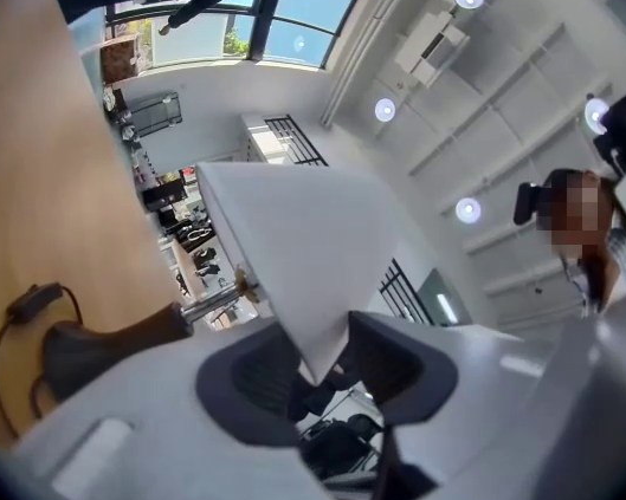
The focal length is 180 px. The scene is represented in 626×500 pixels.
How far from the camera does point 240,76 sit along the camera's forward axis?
2117mm

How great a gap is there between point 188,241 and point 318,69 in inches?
208.39

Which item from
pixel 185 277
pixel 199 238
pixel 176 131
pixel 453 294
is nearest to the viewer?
pixel 185 277

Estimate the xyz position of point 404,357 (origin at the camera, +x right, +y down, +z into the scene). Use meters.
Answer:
(0.040, 0.050, 0.070)

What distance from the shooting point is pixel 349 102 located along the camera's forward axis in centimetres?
366.6

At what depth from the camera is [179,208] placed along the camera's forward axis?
155.66 inches

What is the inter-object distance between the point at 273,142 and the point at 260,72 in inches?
54.19

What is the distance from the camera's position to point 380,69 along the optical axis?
2.855 metres

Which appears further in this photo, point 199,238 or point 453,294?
point 199,238

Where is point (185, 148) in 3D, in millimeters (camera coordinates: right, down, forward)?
(-2646, -2007, 2819)

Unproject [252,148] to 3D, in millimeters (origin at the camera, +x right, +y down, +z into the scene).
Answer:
(-1362, -2236, 3445)

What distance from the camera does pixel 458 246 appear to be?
3.820 meters

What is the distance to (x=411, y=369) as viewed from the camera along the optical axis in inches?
2.59

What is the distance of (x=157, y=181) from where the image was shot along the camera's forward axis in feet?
9.890

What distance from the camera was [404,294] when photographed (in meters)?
3.092

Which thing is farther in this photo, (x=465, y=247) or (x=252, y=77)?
(x=465, y=247)

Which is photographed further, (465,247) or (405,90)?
(465,247)

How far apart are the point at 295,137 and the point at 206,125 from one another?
6.227 ft

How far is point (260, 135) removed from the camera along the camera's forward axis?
2961mm

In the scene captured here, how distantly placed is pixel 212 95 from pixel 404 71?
4.118m

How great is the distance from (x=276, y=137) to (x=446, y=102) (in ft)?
12.927

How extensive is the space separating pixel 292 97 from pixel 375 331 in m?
4.577

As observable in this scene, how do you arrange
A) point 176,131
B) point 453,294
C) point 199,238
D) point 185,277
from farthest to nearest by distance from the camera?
point 199,238 > point 453,294 > point 176,131 > point 185,277
